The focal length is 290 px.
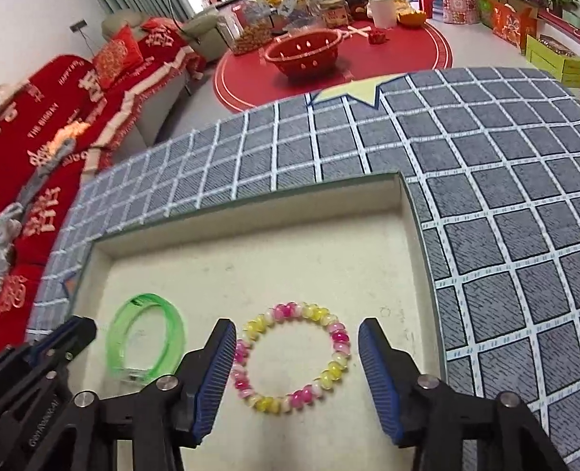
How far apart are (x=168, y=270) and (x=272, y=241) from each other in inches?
3.75

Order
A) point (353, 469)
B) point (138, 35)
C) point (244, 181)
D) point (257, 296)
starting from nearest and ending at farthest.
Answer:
1. point (353, 469)
2. point (257, 296)
3. point (244, 181)
4. point (138, 35)

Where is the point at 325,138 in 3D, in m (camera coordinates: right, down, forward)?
(0.032, -0.090, 0.262)

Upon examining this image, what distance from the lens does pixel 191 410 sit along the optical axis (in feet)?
0.219

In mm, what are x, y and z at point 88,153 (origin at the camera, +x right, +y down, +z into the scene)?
(-792, -334, 925)

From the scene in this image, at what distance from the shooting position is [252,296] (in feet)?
0.623

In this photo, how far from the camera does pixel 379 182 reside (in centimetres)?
17.3

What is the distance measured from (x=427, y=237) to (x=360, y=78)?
485mm

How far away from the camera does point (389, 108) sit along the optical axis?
0.260 metres

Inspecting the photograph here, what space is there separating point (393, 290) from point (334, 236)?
0.055m

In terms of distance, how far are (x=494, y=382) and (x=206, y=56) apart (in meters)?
2.483

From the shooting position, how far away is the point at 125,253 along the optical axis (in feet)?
0.843

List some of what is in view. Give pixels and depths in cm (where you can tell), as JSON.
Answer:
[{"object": "beaded bracelet", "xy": [289, 359]}, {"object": "beige tray", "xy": [256, 204], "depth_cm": 19.8}]

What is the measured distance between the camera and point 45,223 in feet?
2.404

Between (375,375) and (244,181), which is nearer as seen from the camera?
(375,375)

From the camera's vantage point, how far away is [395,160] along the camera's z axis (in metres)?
0.220

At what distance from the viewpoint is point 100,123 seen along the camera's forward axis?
3.480 ft

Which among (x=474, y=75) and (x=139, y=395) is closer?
(x=139, y=395)
